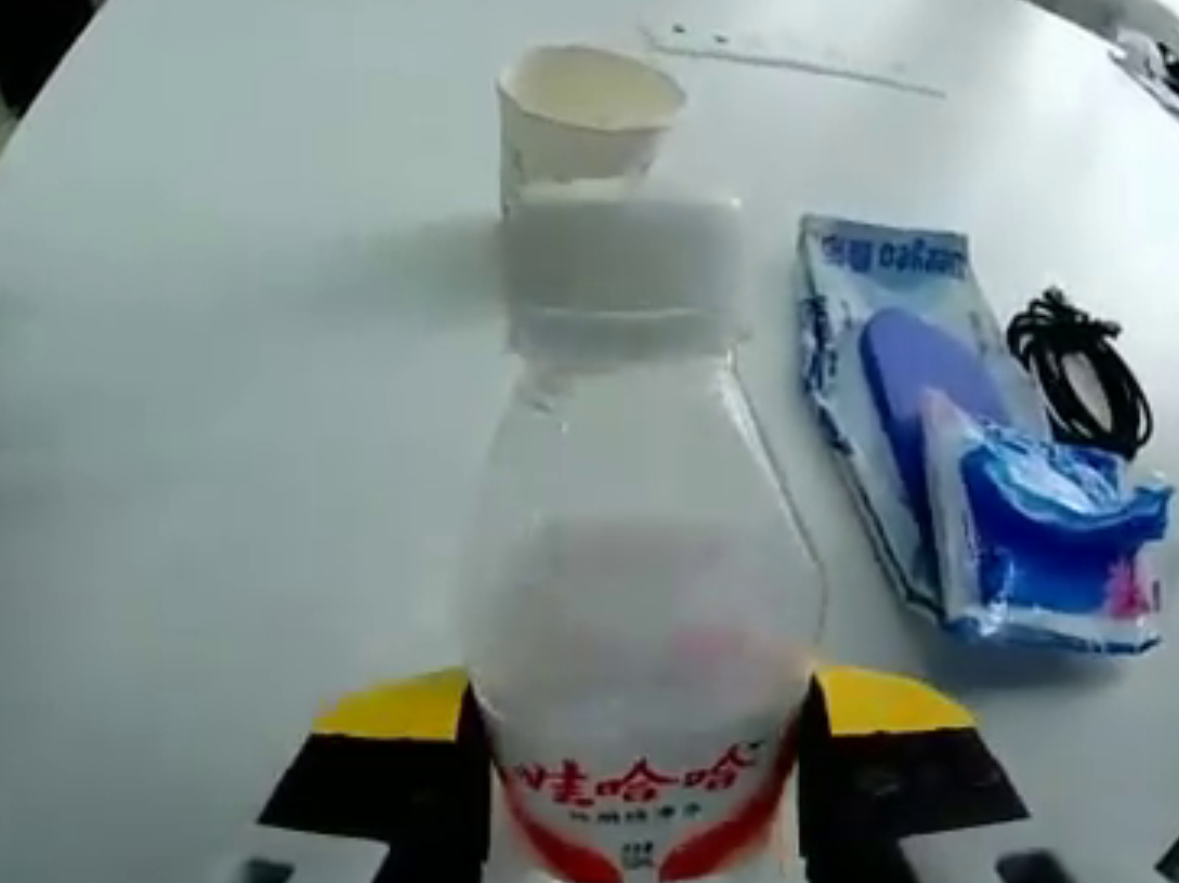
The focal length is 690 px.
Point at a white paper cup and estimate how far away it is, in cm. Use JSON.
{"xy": [586, 131], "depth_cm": 22.7}
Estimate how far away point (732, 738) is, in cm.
8.1
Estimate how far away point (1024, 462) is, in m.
0.264
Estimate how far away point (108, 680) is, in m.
0.148
